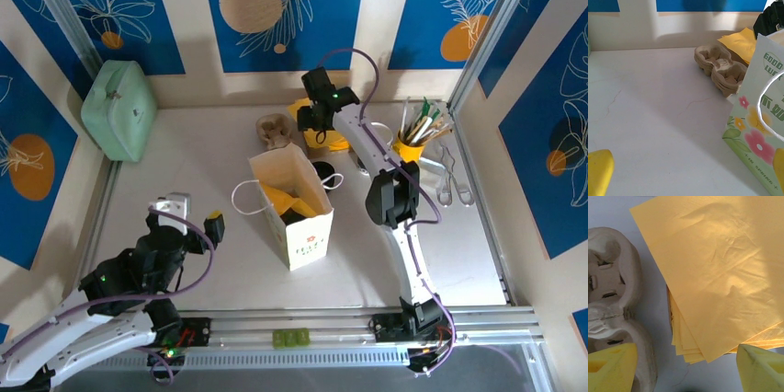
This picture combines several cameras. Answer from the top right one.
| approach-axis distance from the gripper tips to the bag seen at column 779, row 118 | 0.11 metres. |
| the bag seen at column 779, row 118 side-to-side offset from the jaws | Right by 0.12 metres. |
